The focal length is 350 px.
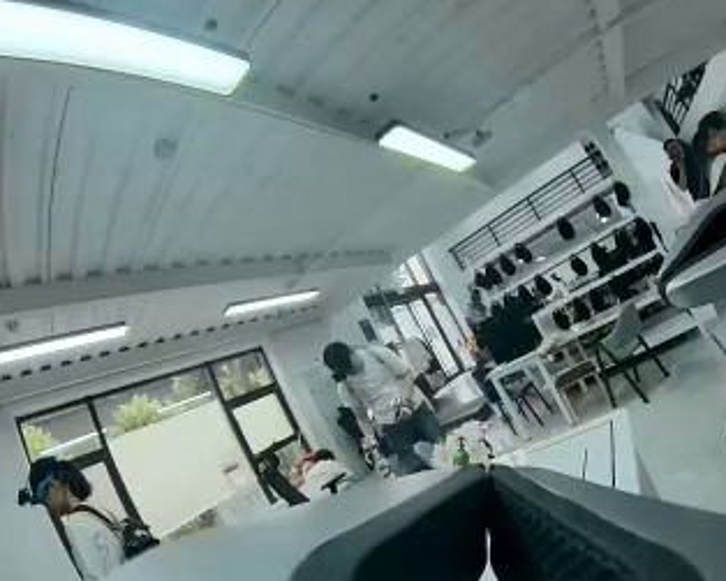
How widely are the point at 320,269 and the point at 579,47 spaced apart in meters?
3.591

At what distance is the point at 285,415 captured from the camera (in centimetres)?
562.9

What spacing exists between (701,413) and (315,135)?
326.4cm

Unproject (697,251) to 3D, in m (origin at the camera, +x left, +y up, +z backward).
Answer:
(-0.220, 0.028, -0.163)

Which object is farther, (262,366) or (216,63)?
(262,366)

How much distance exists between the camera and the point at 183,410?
15.428 feet

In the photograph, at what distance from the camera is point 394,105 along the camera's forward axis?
241.5 cm

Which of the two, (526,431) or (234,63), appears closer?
(234,63)

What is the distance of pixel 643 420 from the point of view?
189.0 cm

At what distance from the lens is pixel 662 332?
2587 millimetres

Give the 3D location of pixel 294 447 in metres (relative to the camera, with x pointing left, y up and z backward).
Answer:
(1.152, -2.431, -5.444)

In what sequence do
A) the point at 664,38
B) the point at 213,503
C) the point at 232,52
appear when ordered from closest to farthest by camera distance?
the point at 232,52 → the point at 664,38 → the point at 213,503

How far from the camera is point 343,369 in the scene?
7.842 ft

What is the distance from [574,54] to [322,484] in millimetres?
4209

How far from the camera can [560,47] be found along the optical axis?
7.183 ft

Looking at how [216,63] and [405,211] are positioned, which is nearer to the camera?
[216,63]

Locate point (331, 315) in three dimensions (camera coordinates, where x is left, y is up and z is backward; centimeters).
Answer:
(54.7, -44.1, -627.7)

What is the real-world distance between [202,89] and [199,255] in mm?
2152

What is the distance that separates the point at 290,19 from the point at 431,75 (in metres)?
1.100

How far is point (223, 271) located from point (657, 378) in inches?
164.89

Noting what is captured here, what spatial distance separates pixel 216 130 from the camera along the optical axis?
6.781ft

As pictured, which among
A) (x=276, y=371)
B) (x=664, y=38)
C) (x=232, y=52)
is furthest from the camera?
(x=276, y=371)

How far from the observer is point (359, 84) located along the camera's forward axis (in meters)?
2.128
